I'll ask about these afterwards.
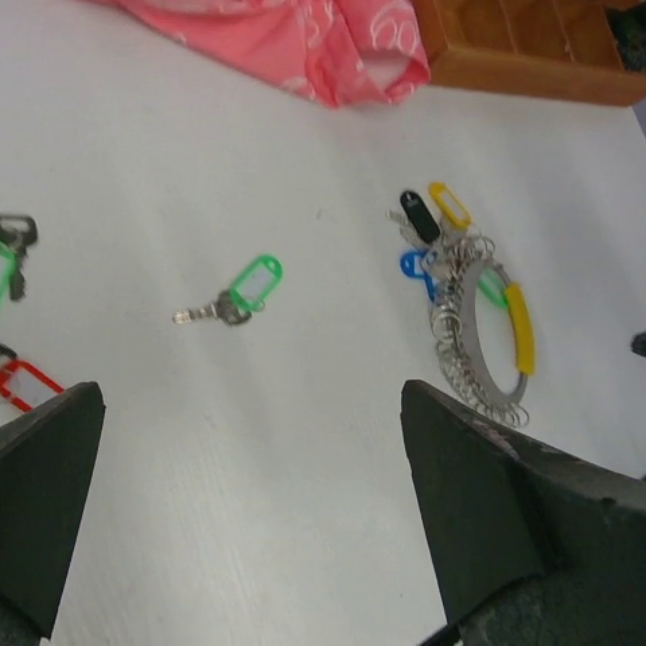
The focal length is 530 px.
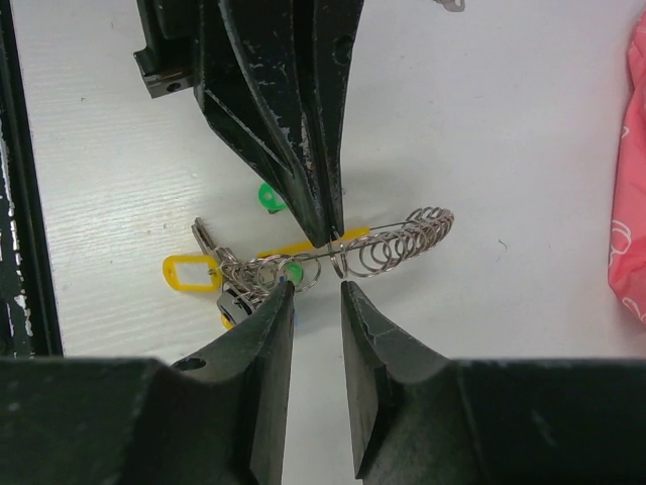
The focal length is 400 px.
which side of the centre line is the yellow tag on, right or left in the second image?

left

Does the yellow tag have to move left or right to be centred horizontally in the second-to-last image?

left

